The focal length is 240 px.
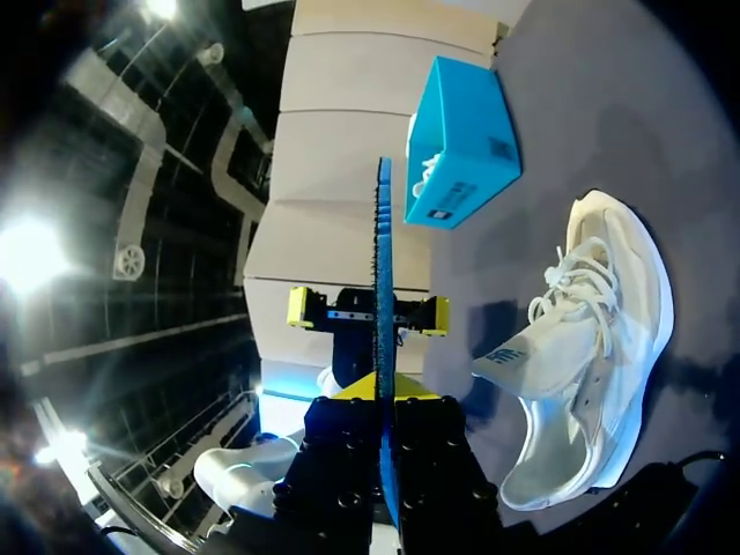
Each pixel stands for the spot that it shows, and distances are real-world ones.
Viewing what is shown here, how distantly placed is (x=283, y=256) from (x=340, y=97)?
1376mm

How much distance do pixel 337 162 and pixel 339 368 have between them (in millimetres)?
1895

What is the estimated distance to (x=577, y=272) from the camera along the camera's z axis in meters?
0.140

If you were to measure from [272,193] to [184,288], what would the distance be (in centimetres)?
284.3

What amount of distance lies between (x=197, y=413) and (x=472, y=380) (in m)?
5.162

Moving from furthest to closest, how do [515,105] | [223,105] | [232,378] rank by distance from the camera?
[232,378] > [223,105] > [515,105]

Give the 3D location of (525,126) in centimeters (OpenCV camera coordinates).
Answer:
(23.7, -26.9, 29.9)

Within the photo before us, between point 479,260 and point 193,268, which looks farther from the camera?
point 193,268

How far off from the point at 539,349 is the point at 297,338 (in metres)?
1.894

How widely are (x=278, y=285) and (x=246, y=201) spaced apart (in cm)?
397.5

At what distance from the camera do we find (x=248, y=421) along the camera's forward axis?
4.762 meters

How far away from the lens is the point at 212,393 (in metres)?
3.633

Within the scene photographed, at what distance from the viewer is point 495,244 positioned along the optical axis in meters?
0.434

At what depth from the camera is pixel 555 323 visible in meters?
0.130

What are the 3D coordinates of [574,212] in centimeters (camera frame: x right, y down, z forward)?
(17.3, -6.7, 16.8)

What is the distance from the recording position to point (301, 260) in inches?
64.40

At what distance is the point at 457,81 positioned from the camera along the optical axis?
1.090 ft

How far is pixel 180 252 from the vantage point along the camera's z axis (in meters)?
2.915

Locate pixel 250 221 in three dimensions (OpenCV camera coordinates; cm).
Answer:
(-294.5, -137.2, 458.0)

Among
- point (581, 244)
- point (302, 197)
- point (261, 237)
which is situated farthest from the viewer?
point (302, 197)

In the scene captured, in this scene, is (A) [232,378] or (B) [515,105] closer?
(B) [515,105]

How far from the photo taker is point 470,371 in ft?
1.627

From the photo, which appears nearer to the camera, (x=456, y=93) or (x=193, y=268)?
(x=456, y=93)
